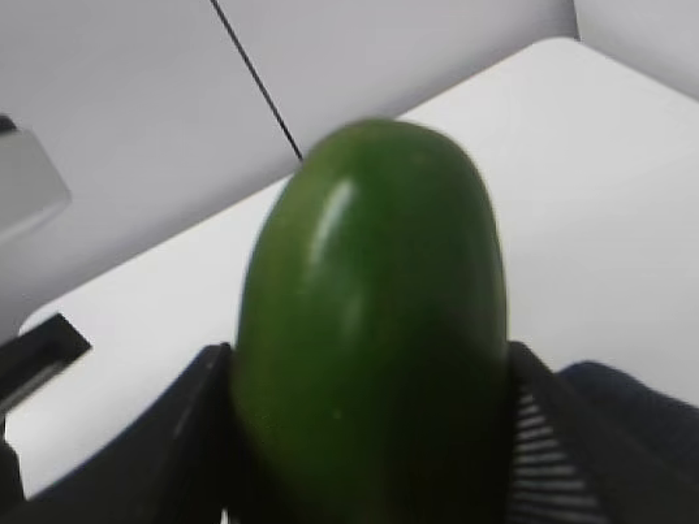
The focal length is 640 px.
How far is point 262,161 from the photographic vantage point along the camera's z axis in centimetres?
65.5

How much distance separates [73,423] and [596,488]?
52.1 centimetres

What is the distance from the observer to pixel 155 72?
573 mm

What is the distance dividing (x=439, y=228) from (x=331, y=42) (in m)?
0.551

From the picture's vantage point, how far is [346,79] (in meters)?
0.627

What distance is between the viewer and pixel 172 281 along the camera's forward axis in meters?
0.607

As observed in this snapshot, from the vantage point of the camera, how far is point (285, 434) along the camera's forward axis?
0.307ft

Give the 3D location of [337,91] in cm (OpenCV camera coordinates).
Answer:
(-1.2, -16.9, 63.2)

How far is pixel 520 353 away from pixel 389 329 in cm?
3.3

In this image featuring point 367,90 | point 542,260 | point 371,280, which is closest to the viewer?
point 371,280

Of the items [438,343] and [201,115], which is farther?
[201,115]

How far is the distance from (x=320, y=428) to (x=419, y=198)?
0.116 feet

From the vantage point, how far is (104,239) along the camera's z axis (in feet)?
2.189

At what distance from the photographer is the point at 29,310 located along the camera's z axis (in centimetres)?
69.6

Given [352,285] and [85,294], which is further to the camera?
[85,294]

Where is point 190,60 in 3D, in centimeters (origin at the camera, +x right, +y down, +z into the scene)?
(-14.2, -18.1, 57.6)

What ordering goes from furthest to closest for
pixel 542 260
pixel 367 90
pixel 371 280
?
pixel 367 90 → pixel 542 260 → pixel 371 280

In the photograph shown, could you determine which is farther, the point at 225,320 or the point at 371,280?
the point at 225,320

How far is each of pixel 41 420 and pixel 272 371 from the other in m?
0.520

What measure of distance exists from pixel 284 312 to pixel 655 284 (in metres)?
0.368

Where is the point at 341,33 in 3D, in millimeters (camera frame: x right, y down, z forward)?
(-7, -215, 597)

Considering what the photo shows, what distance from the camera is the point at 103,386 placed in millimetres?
536

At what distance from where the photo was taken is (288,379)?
9.2 cm
